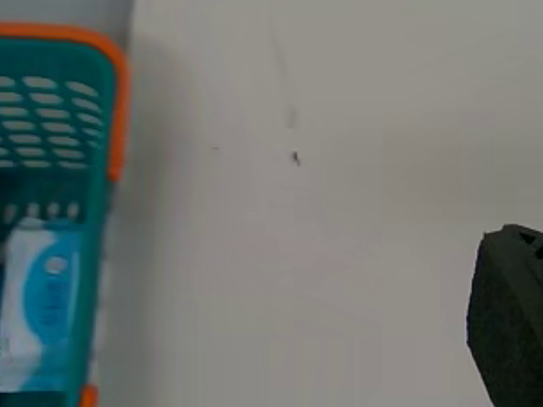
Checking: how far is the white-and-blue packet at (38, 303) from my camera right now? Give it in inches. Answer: Approximately 21.3 inches
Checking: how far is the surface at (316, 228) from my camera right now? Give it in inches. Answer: Approximately 18.8 inches
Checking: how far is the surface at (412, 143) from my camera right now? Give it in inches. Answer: Approximately 19.9 inches
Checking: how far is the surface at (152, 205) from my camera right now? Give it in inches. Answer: Approximately 19.0 inches
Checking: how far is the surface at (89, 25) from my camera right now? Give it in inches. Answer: Approximately 26.8 inches
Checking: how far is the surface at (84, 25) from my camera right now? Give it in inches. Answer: Approximately 26.8 inches
